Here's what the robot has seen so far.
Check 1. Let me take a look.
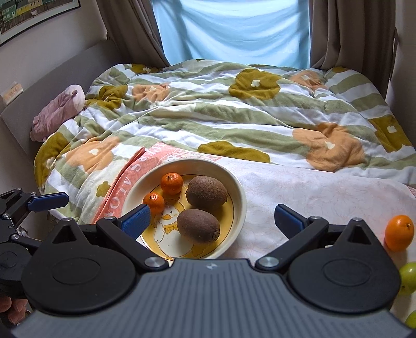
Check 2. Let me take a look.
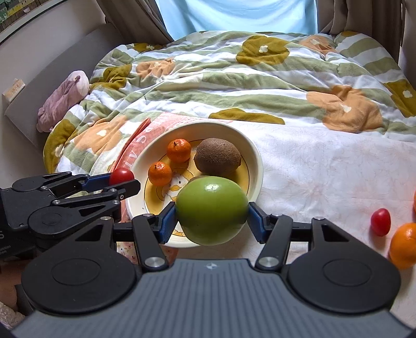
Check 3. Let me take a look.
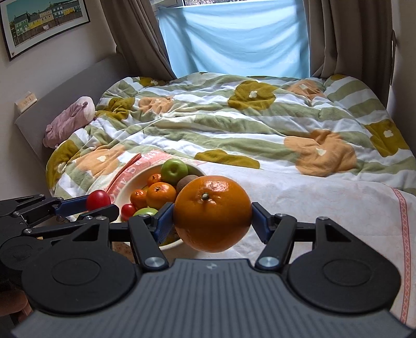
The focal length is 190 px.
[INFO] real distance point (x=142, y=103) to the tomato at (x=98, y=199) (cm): 105
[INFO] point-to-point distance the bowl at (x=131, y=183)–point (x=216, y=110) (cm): 68
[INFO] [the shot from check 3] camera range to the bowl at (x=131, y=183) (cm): 39
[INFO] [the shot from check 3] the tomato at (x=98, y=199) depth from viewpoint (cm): 18
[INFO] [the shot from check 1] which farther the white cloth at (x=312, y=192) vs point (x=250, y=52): point (x=250, y=52)
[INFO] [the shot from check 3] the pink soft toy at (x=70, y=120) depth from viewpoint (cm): 92
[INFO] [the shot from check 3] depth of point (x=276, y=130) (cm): 76
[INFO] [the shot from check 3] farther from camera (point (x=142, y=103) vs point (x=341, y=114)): point (x=142, y=103)
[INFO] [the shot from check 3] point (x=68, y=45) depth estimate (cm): 98
